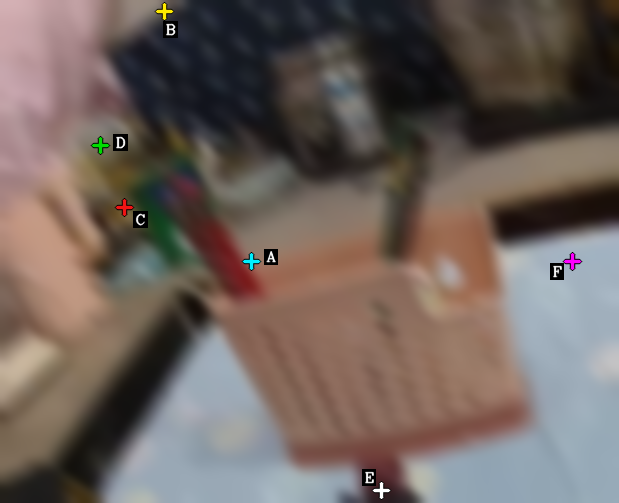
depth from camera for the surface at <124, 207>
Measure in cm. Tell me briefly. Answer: The depth is 116.0 cm.
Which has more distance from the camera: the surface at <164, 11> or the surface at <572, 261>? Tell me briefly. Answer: That would be the surface at <164, 11>.
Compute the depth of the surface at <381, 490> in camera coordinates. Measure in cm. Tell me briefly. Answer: The depth is 11.5 cm.
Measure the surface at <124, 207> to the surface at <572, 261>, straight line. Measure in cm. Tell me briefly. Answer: They're about 93.6 cm apart.
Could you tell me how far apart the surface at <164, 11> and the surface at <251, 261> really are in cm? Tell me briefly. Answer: My estimate is 93.8 cm.
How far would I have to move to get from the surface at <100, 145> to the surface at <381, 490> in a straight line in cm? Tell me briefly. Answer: Best guess: 136.2 cm.
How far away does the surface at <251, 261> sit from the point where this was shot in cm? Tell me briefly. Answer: Around 83.6 cm.
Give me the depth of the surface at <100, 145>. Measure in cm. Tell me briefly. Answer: 131.6 cm from the camera.
